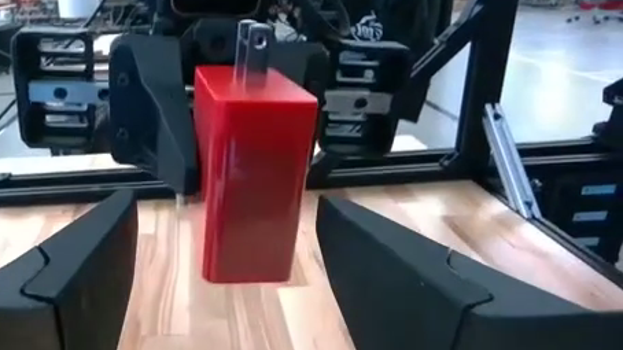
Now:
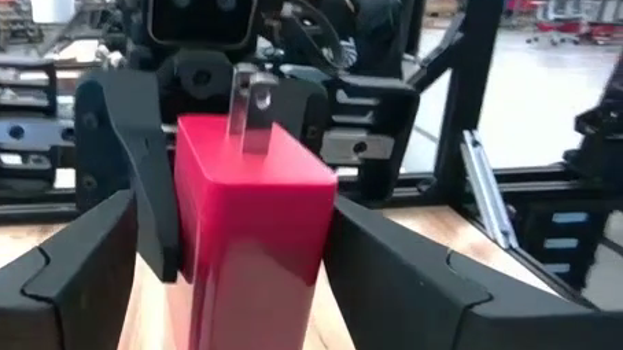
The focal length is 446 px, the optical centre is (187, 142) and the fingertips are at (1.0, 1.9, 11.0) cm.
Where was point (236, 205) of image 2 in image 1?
[239, 118]
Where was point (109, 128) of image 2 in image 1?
[138, 84]
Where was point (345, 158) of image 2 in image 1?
[348, 115]
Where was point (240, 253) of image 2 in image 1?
[244, 156]
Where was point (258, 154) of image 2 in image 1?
[259, 87]
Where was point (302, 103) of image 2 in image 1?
[303, 60]
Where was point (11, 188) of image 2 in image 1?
[55, 144]
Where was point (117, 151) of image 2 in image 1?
[146, 104]
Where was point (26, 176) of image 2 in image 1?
[68, 133]
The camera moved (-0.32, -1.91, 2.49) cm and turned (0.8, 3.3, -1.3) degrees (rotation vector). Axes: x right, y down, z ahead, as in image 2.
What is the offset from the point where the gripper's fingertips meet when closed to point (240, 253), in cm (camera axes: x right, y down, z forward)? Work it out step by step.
Same point in image 1: (244, 156)
Lens distortion: small
With the camera's turn undone = (244, 156) rotated by (-0.8, -3.3, 1.3) degrees = (218, 163)
Parallax in y = 163 − 253 = -90 px
Pixels from centre = 163 − 142 = 21 px
Depth = (focal length × move down − pixels from centre × move ahead) / parallax = (446 × (-1.91) − 21 × 2.49) / (-90) = (-851.86 − 52.29) / (-90) = -904.15 / (-90) = 10.0 cm
Right of the camera = (x − centre x) × depth / focal length = (240 − 187) × 10.0 / 446 = 1.2 cm
Down from the camera = (y − centre y) × depth / focal length = (253 − 142) × 10.0 / 446 = 2.5 cm
Offset = (right, down, depth) − fingertips = (1.2, 2.5, 10.0) − (1.0, 1.9, 11.0) = (0.2, 0.6, -1.0) cm
Would closing now pinch that exact spot? yes
